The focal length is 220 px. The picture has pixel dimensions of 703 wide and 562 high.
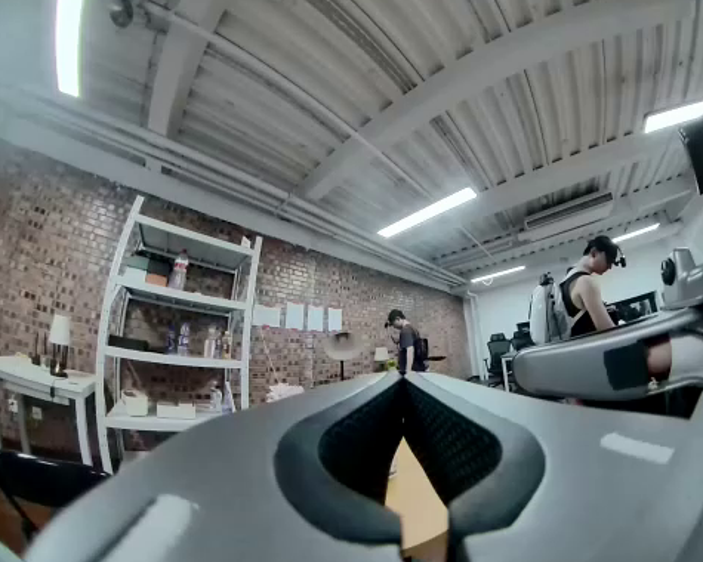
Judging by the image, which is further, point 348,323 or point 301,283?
point 348,323

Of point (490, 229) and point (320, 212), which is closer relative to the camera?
point (320, 212)

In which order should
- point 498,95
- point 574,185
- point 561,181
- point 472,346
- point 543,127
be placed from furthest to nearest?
1. point 472,346
2. point 574,185
3. point 561,181
4. point 543,127
5. point 498,95

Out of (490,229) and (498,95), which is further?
(490,229)

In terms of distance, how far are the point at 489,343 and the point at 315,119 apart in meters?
4.78

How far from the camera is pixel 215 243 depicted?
154.2 cm

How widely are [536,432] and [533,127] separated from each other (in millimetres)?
2598

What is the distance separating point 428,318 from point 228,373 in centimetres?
352.3

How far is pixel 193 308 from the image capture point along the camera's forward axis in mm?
1807

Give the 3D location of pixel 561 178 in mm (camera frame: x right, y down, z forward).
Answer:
(2264, -1125, 1613)

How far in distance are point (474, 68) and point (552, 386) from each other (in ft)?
5.75

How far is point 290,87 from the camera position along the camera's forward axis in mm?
1173

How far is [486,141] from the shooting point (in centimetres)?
168.7

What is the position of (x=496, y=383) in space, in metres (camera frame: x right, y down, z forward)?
(2.805, 2.155, 3.686)

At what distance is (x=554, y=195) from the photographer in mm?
2200

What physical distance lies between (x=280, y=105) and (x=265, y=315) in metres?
1.94

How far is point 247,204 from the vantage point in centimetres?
238.4

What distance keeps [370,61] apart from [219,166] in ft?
4.83

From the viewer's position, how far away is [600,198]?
5.543 ft

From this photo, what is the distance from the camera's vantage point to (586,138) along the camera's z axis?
1.24 meters

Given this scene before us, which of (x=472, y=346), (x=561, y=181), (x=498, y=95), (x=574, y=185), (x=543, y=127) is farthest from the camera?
(x=472, y=346)

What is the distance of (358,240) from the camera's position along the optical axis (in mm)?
2957

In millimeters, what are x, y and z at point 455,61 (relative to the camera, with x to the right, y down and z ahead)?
(657, -1567, 1033)
